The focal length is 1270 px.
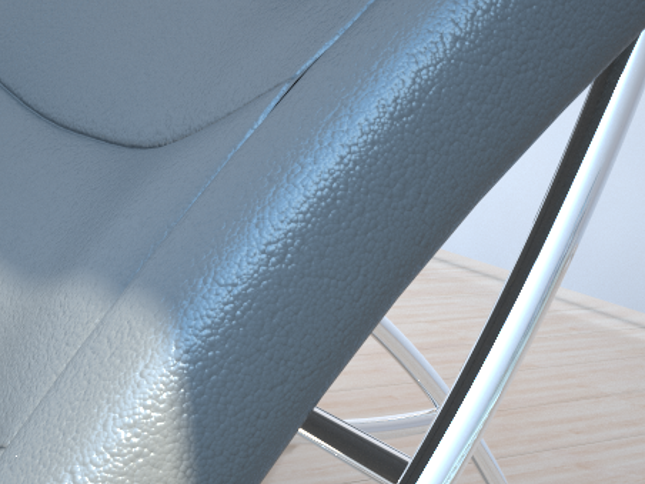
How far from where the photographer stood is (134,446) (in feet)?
1.55

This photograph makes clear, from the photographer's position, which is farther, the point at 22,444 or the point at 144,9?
the point at 144,9

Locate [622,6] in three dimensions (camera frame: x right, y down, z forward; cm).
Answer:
(13, -10, 54)

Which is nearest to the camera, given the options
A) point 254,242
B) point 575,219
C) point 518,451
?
point 254,242

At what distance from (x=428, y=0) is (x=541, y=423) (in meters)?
2.35

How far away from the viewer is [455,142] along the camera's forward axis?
510 mm

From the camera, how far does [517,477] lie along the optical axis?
242 centimetres

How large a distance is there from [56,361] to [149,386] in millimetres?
86

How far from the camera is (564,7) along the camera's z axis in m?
0.52

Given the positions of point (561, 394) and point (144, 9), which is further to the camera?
point (561, 394)

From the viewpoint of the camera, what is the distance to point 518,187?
4265mm

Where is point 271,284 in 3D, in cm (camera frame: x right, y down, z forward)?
(-2, 2, 49)

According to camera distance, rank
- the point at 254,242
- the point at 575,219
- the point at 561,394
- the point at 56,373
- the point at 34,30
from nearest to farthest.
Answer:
the point at 254,242 → the point at 56,373 → the point at 575,219 → the point at 34,30 → the point at 561,394

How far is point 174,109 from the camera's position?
2.32 feet

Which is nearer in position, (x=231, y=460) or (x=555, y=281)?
(x=231, y=460)

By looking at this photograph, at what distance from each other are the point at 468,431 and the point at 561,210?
0.11m

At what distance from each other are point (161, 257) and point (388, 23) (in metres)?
0.13

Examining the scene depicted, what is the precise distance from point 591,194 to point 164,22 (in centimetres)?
33

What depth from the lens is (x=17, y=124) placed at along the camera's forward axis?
858 millimetres

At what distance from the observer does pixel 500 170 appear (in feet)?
1.74

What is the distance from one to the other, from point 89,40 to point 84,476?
455 millimetres

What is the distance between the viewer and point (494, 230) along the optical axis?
4.38m

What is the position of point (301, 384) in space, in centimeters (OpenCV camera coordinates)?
(-1, 6, 50)
